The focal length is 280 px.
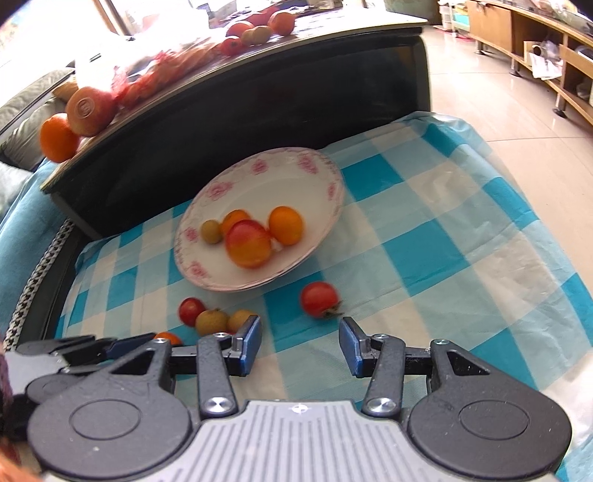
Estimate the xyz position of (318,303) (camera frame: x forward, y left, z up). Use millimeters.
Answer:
(195, -15, -44)

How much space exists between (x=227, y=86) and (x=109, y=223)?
338mm

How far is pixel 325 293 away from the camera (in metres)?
0.20

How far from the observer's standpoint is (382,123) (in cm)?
32.0

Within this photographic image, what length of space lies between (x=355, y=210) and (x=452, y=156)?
0.12 m

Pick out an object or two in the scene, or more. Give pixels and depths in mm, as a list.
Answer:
- dark table (259, 92): 279 mm
- cherry tomato (319, 299): 195 mm

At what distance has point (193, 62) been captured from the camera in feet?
0.99

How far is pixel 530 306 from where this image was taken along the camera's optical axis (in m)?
0.14

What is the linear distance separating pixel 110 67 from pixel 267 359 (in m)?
0.43

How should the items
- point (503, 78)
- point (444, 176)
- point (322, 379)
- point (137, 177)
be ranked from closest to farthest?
point (322, 379) → point (444, 176) → point (137, 177) → point (503, 78)

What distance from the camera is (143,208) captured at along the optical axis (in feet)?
1.24

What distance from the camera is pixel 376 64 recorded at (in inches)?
10.20

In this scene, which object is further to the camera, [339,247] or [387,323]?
[339,247]

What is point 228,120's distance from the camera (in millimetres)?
301

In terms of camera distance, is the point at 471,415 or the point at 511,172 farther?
the point at 511,172

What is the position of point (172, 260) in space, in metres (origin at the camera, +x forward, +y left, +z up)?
(0.308, 0.148, -0.022)

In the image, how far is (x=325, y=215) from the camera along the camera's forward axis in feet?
0.81

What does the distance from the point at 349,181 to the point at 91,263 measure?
41.7 centimetres
